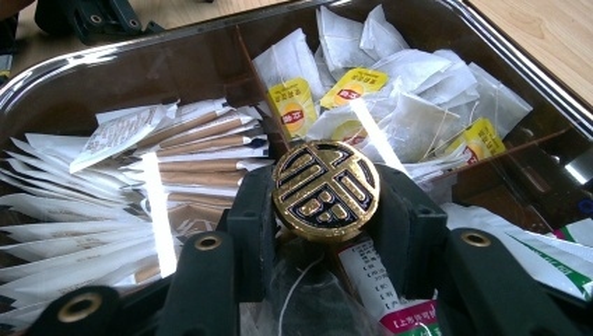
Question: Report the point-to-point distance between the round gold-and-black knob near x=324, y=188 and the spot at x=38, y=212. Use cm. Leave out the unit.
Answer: 12

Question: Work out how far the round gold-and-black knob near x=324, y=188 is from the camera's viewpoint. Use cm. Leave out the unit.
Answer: 8

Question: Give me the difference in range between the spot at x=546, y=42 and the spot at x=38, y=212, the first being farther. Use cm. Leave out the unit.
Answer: 12

